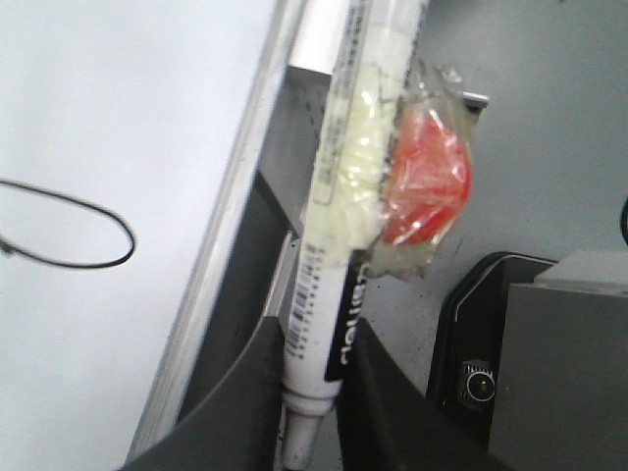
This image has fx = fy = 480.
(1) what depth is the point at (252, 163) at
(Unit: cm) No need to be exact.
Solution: roughly 29 cm
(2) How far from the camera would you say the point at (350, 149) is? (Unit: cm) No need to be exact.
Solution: roughly 9 cm
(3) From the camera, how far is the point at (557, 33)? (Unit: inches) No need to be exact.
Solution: roughly 48 in
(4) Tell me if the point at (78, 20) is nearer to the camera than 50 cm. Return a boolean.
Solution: true
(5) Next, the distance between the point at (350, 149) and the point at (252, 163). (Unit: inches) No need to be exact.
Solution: roughly 8 in
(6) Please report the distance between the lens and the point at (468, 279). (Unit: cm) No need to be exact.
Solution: roughly 102 cm
